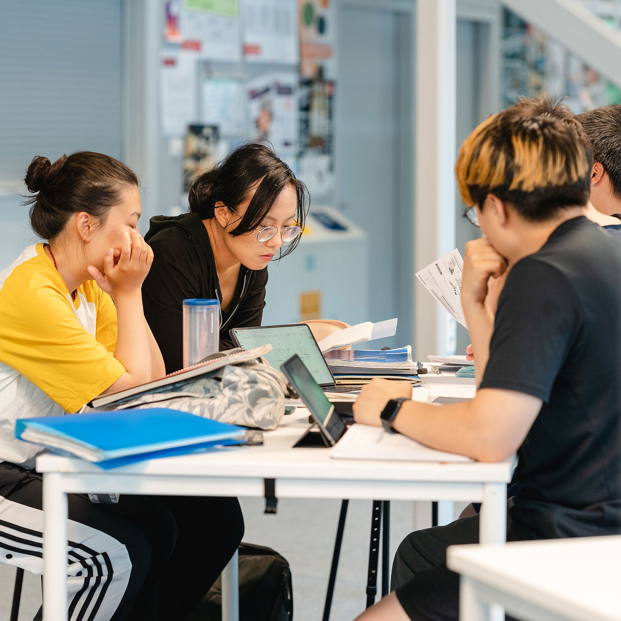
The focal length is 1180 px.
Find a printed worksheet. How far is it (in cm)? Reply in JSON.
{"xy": [446, 282], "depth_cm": 249.2}
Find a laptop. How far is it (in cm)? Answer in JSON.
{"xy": [287, 347], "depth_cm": 235.0}
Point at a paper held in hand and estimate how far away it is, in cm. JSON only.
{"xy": [358, 334], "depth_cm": 246.5}
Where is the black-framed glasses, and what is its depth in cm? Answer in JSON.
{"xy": [273, 230], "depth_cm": 260.3}
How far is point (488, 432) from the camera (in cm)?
182.8
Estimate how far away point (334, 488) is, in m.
1.852
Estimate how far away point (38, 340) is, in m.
2.166
